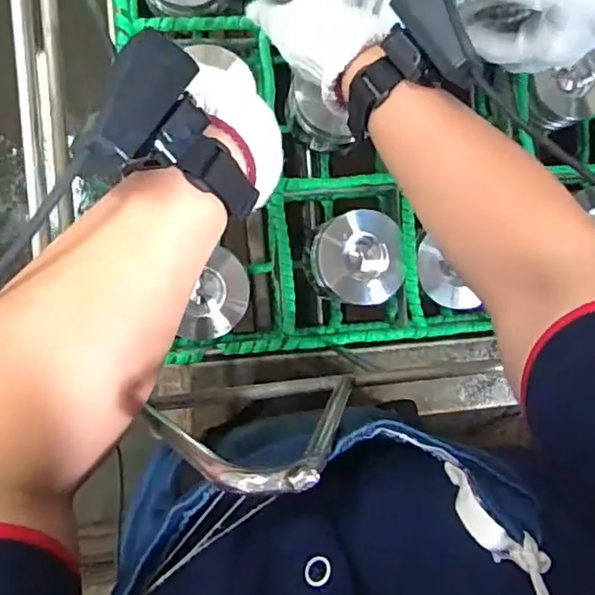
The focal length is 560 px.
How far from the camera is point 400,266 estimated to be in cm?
57.3

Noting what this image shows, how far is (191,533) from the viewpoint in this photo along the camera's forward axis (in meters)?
0.24

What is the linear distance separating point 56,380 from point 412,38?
0.29 meters

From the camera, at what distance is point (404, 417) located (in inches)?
19.98

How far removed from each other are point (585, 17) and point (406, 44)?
19.1 centimetres

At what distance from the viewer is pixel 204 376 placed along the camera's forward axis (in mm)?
595

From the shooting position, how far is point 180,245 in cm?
28.3

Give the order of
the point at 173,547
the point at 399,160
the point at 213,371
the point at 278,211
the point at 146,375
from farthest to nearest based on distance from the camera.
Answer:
the point at 213,371 > the point at 278,211 > the point at 399,160 > the point at 146,375 > the point at 173,547

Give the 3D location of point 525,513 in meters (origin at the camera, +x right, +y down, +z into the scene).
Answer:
(0.094, 0.089, 0.230)

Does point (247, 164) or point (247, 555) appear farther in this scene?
point (247, 164)

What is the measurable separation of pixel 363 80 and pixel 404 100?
0.03m

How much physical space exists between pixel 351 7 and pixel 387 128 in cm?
9.4

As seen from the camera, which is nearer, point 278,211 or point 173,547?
point 173,547

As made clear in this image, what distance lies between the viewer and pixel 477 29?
1.594ft

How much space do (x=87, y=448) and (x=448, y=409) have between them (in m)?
0.48

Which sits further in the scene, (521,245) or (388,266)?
(388,266)

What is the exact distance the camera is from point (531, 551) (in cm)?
21.4

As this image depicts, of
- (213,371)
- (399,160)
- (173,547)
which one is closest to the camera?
(173,547)

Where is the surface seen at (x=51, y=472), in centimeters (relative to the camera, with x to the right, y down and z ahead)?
(-10.7, 7.6, 24.3)

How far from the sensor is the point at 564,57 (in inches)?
18.44

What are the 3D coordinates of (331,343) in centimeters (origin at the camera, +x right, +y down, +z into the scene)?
(3.4, 4.5, 54.7)

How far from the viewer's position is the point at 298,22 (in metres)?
0.40

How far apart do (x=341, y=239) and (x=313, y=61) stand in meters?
0.20
